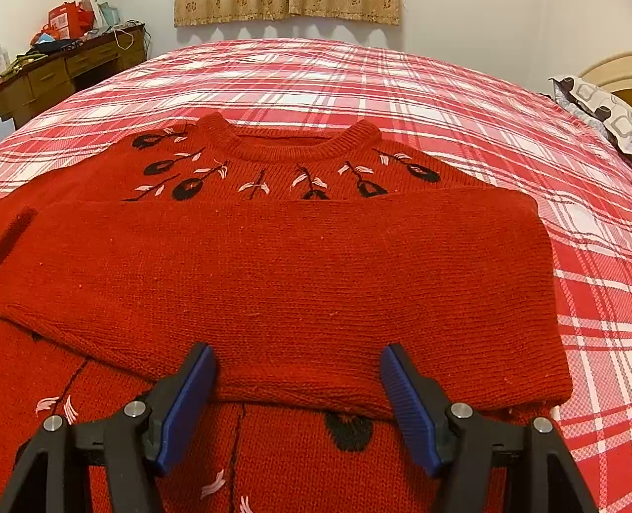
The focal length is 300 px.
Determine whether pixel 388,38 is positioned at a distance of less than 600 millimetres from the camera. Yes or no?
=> No
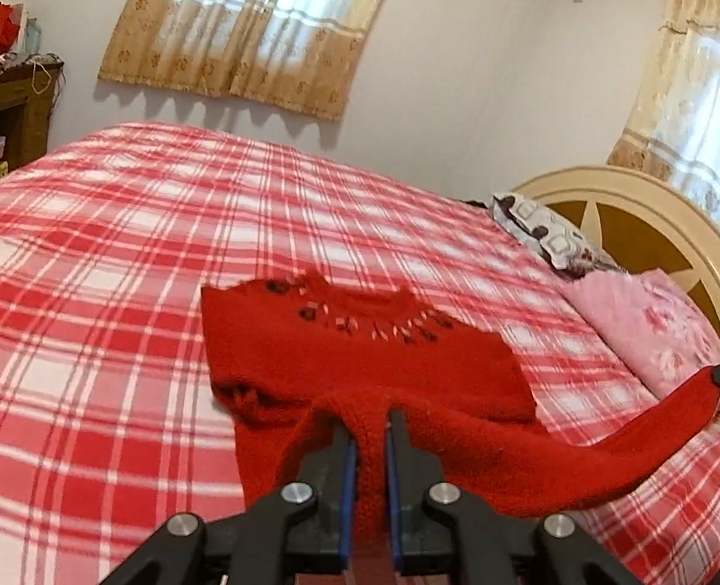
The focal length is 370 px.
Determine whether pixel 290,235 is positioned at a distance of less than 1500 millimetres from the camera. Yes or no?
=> Yes
